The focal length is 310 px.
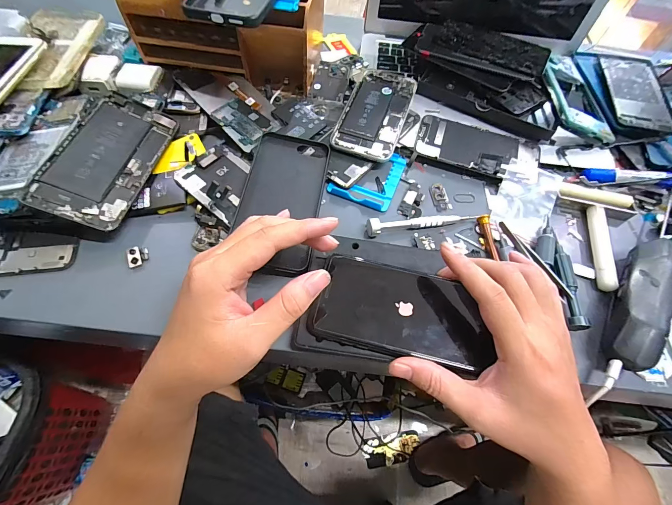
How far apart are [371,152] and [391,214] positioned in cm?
7.9

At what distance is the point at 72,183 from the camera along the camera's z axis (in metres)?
0.285

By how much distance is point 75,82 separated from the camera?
36.2 centimetres

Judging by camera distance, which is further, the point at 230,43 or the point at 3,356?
the point at 3,356

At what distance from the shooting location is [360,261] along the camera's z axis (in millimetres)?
285

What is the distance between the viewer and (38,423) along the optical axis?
567mm

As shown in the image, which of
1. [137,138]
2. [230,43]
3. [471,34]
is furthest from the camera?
[471,34]

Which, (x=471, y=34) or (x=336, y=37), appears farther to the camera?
(x=336, y=37)

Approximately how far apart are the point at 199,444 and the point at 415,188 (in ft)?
1.407

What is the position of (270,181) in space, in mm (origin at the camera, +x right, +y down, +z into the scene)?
(-69, -74, 326)

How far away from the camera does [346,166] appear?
1.162 ft

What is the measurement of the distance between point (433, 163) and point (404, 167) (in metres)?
0.035

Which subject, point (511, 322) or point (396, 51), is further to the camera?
point (396, 51)

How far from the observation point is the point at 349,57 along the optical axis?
0.443 meters

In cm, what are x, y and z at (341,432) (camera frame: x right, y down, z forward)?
(1.6, 49.3, 85.6)

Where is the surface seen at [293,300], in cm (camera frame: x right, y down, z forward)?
(-2.9, 3.2, 21.0)

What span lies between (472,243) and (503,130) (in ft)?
0.558

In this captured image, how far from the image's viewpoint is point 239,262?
0.204m

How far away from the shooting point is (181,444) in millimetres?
243

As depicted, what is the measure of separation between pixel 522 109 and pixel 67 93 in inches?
21.19

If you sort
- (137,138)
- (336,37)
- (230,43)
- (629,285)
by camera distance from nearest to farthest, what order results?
(629,285) < (137,138) < (230,43) < (336,37)

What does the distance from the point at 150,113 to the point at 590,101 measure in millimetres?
556

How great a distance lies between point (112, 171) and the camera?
0.306m
